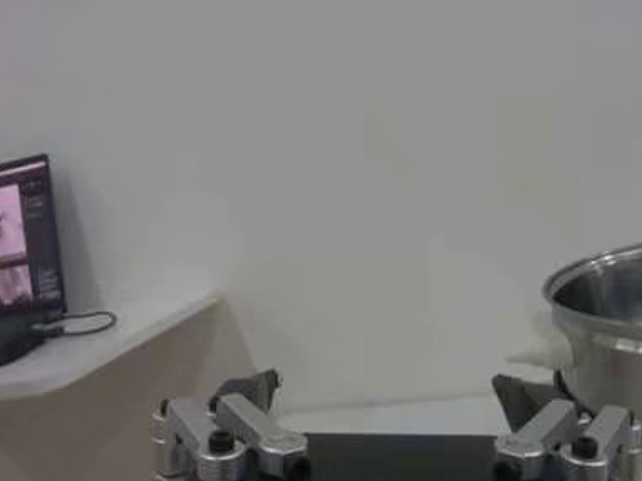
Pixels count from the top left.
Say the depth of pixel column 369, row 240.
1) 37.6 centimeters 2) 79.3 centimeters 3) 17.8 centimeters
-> 2)
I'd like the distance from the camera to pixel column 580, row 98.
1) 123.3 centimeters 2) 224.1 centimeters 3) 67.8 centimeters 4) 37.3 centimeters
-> 3)
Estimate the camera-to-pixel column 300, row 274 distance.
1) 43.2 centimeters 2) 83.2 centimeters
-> 2)
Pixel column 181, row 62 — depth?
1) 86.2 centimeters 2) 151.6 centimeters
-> 1)
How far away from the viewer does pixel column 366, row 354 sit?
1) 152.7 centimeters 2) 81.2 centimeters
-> 2)
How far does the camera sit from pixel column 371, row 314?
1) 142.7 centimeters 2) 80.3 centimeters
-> 2)
